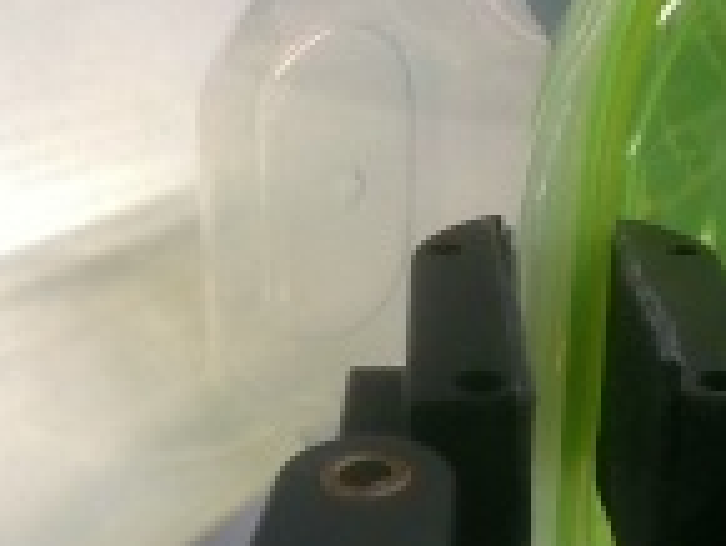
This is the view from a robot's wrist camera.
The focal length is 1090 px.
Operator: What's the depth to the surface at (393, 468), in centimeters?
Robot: 7.5 centimeters
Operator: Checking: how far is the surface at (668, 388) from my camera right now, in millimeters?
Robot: 80 millimeters
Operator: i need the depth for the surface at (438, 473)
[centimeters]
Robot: 7.4 centimeters
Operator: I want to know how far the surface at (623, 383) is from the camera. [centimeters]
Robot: 9.4 centimeters
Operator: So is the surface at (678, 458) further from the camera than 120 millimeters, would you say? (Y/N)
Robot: N
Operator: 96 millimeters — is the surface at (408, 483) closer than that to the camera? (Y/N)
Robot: Y
